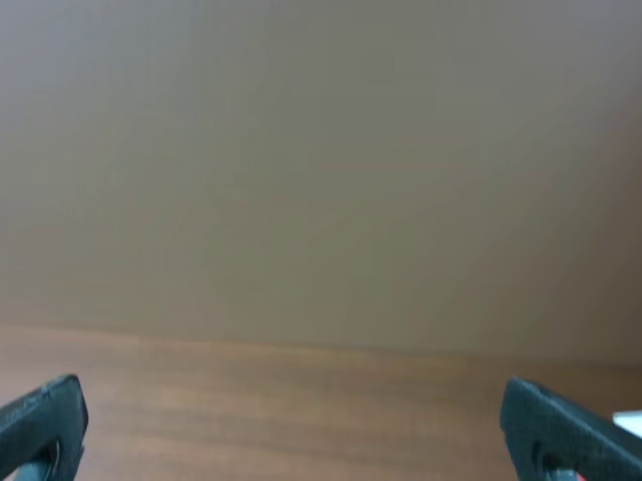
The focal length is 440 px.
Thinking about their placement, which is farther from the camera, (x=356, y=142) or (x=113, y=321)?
(x=113, y=321)

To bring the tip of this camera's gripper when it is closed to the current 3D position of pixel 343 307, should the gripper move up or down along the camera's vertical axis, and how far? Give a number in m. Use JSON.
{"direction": "down", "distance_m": 0.064}

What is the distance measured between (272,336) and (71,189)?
371 mm

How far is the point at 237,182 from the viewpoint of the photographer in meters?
0.596

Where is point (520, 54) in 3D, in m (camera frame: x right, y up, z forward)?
(0.231, 0.216, 0.509)

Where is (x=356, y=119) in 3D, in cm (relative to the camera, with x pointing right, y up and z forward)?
(4.4, 15.4, 55.3)

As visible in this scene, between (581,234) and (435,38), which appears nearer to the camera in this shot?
(435,38)

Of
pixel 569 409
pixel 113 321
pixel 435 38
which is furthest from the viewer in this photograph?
pixel 113 321

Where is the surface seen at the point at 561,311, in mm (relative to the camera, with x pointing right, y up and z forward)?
(328, -98, 604)

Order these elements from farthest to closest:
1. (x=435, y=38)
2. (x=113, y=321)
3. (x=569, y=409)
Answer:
(x=113, y=321), (x=435, y=38), (x=569, y=409)

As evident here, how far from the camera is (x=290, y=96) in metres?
0.552

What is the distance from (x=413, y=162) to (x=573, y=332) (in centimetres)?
32.6

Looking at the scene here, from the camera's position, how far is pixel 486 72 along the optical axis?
0.520m

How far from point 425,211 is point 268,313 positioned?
10.76 inches

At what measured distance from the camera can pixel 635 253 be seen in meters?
0.570

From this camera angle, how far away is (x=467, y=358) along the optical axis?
636 mm

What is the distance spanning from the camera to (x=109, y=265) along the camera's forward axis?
657 mm

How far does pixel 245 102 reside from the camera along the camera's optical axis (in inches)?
22.02

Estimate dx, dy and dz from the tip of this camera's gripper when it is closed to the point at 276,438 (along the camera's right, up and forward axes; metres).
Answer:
(-0.045, -0.179, 0.370)

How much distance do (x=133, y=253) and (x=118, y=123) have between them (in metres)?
0.191

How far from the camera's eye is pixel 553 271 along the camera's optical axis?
0.589m

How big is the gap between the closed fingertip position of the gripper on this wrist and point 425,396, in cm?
49.8

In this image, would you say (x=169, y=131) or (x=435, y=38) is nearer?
(x=435, y=38)

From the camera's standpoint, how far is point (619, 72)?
507 millimetres

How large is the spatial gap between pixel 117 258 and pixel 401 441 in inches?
18.86

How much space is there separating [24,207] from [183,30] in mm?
370

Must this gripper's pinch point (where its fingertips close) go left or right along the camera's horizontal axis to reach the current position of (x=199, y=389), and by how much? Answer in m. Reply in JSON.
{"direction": "left", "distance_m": 0.152}
